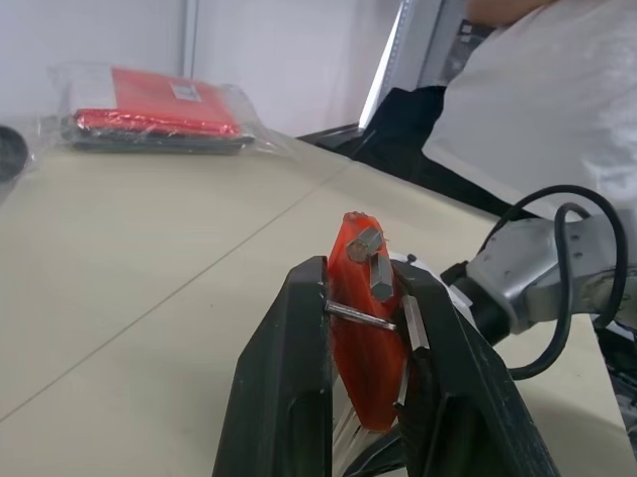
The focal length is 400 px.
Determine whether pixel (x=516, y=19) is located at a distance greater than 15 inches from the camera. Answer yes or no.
Yes
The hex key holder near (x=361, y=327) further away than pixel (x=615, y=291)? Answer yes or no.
No
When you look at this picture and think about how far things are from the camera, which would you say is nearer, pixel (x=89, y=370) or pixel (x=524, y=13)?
Pixel (x=89, y=370)
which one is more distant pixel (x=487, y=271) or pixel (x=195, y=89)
Pixel (x=195, y=89)
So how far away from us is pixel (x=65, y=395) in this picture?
9.2 inches
